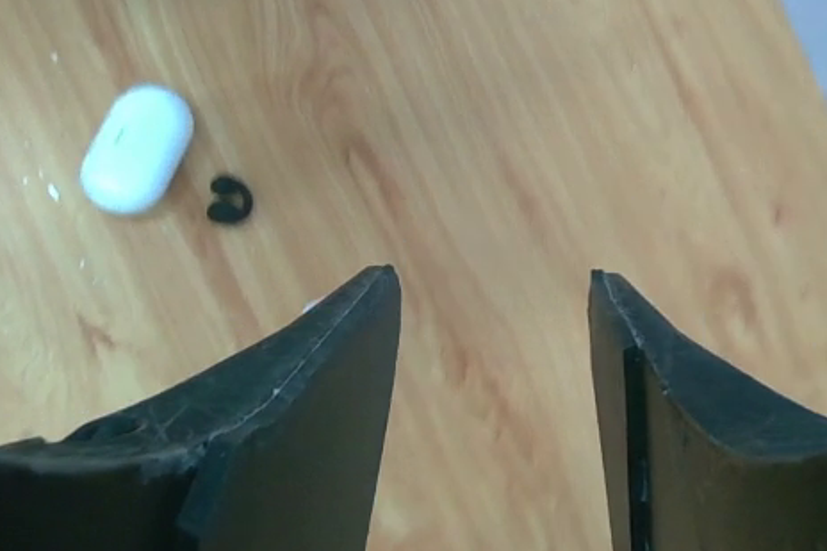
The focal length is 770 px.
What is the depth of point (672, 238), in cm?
50.3
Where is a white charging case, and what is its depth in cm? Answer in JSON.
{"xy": [139, 145], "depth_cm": 37.2}
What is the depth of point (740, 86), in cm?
54.9
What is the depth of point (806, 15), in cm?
56.2
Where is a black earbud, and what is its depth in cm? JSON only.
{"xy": [229, 209], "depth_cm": 39.6}
